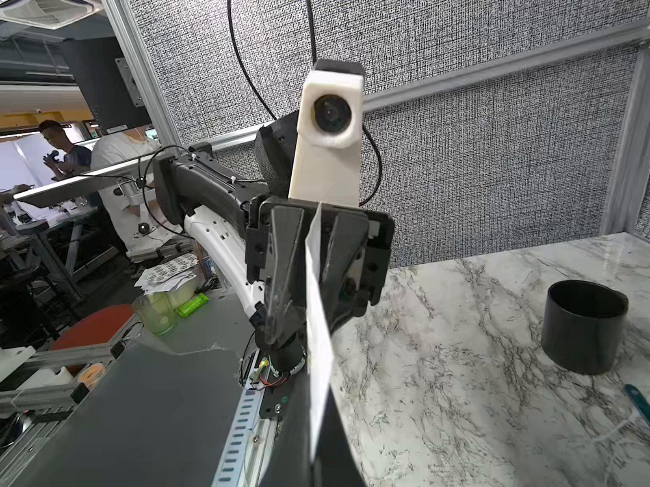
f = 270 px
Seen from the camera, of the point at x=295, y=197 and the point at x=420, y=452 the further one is the point at x=420, y=452.
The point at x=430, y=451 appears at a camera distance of 377 millimeters.
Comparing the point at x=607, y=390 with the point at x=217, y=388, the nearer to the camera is the point at x=607, y=390.
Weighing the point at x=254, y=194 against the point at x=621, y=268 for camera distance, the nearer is the point at x=254, y=194.
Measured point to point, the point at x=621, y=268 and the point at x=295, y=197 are 748 millimeters apart.
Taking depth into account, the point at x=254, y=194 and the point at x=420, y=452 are 397 millimeters apart.
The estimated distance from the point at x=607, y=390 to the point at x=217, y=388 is 624 millimeters.
